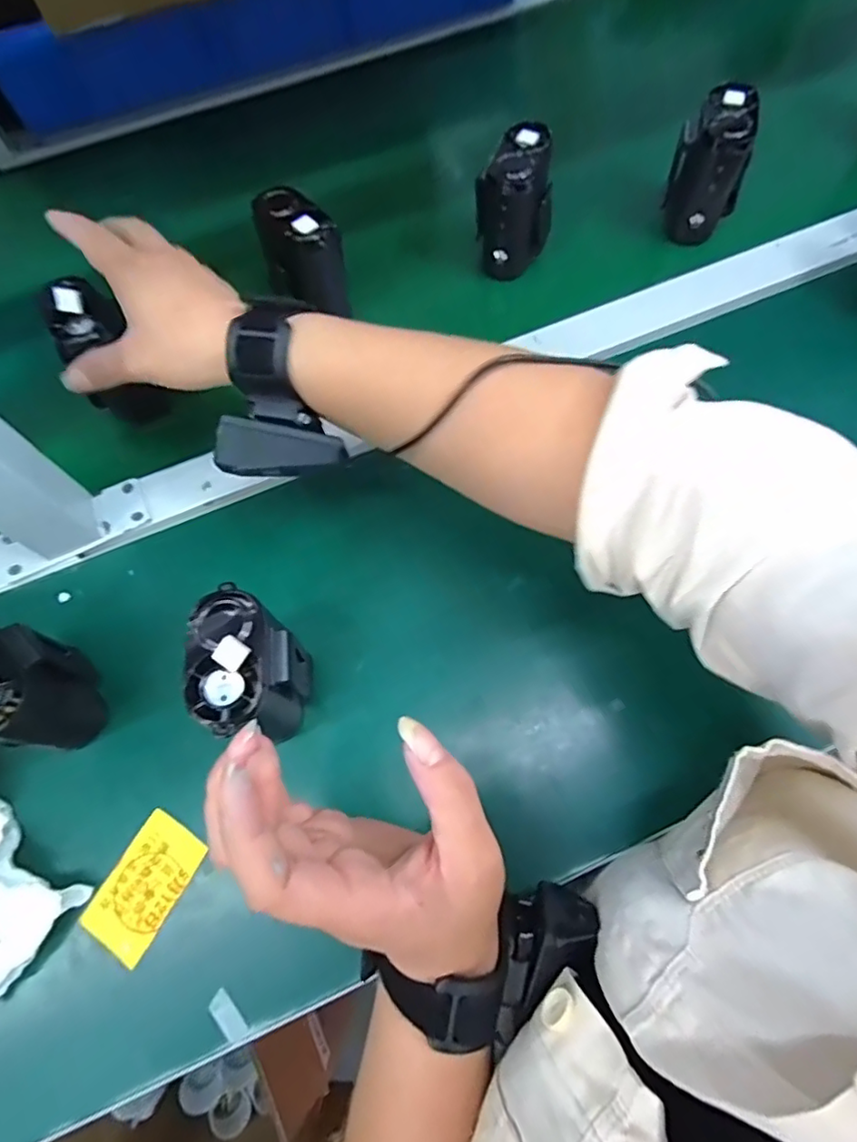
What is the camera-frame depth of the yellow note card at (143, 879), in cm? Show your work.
Edges: (185, 827), (105, 948)
Real size across the view: about 7.9 cm
Apparent size = sqrt((185 - 105)^2 + (948 - 827)^2) = 145 px
Focal length: about 570 px
Distance from the camera = focal length * real size / apparent size = 570 * 7.9 / 145 = 31.1 cm
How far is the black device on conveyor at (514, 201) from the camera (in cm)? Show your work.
Edges: (512, 126), (512, 280)
Real size across the view: about 11.9 cm
Apparent size = 280 - 126 = 154 px
Distance from the camera = focal length * real size / apparent size = 570 * 11.9 / 154 = 44.0 cm
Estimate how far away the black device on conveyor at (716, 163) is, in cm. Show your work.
Edges: (734, 83), (687, 245)
Real size across the view: about 13.2 cm
Apparent size = sqrt((734 - 687)^2 + (245 - 83)^2) = 169 px
Distance from the camera = focal length * real size / apparent size = 570 * 13.2 / 169 = 44.5 cm
